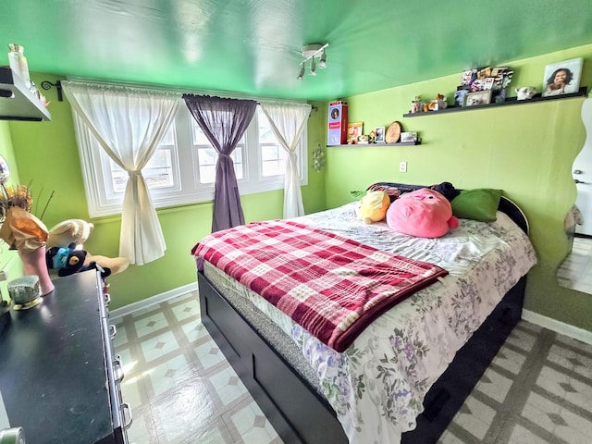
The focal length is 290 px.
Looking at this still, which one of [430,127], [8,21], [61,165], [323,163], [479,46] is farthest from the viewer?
[323,163]

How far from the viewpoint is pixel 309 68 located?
7.46 ft

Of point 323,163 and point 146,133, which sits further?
point 323,163

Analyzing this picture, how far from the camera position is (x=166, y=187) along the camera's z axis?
287cm

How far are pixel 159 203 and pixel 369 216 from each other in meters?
2.01

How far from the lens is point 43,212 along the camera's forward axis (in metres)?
2.28

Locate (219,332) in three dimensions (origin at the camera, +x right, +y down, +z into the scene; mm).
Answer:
(-575, 832, 2172)

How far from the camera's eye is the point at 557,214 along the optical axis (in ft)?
7.25

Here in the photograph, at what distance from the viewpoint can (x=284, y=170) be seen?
372 centimetres

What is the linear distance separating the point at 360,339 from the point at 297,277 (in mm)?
529

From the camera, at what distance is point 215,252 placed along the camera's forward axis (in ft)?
6.68

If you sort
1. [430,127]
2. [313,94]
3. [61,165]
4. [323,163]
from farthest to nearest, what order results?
[323,163]
[313,94]
[430,127]
[61,165]

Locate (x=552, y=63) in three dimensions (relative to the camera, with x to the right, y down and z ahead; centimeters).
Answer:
(182, -112, 204)

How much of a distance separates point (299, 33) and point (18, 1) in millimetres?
1222

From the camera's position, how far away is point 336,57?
2.02 meters

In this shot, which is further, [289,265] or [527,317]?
[527,317]

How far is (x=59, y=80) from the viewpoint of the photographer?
223cm

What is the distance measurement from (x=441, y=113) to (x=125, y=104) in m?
2.81

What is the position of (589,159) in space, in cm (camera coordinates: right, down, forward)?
(205, -44, 201)

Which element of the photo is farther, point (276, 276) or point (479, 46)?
point (479, 46)

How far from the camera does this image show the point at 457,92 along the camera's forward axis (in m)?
2.49

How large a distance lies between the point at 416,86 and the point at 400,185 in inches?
38.6

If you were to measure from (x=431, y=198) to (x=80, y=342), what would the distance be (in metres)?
2.30
